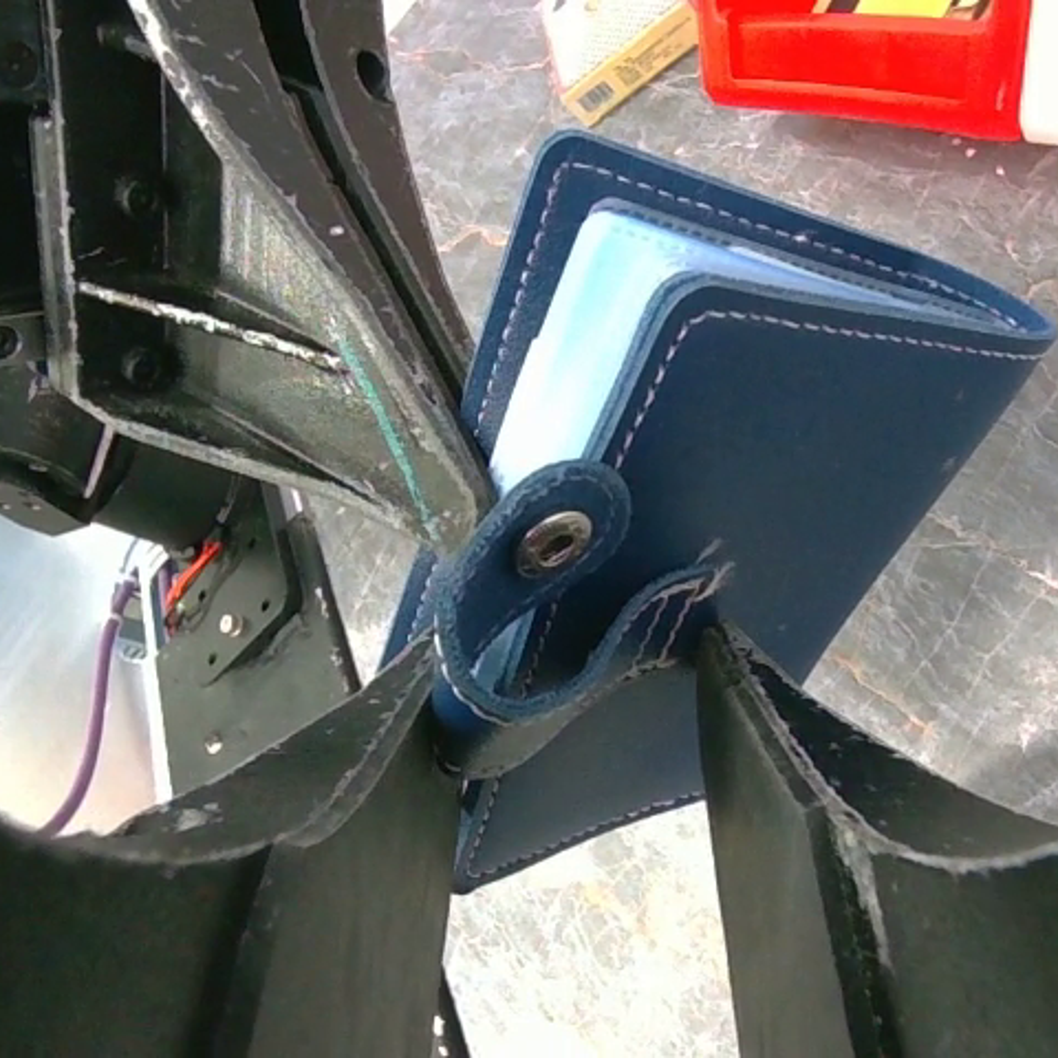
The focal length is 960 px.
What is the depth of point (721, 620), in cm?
14.2
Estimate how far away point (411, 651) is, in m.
0.125
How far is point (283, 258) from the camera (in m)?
0.151
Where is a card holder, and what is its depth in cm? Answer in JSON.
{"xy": [807, 406], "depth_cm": 12.2}
